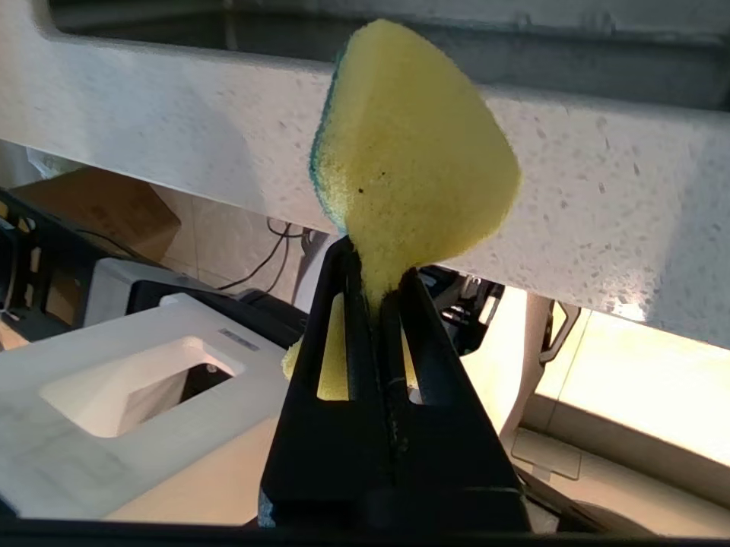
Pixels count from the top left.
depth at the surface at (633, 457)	1.3 meters.
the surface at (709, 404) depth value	1.2 meters.
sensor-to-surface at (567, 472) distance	1.2 meters.
